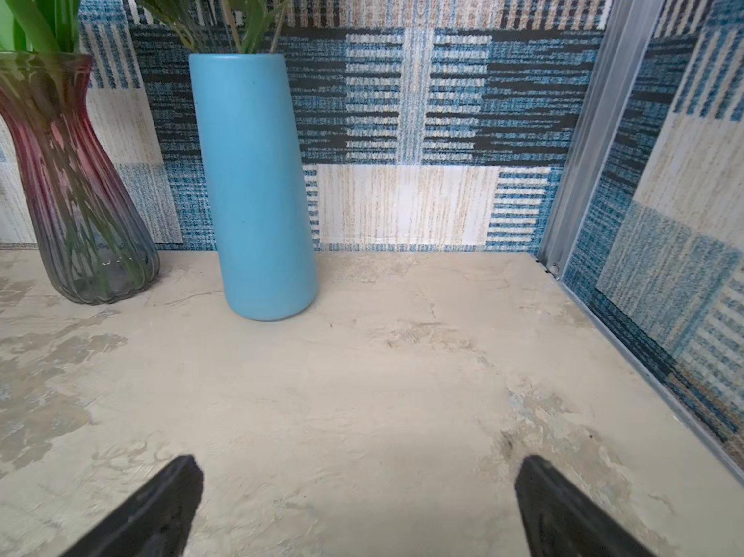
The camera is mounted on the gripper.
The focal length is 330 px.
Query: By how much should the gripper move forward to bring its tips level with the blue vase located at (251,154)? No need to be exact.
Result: ~23 centimetres
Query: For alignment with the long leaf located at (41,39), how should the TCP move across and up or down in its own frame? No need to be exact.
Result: 26 centimetres left, then 14 centimetres up
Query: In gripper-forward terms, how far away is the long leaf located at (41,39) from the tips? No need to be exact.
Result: ~26 centimetres
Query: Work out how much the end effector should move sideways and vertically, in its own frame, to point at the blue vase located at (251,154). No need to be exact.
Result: 9 centimetres left, then 6 centimetres up
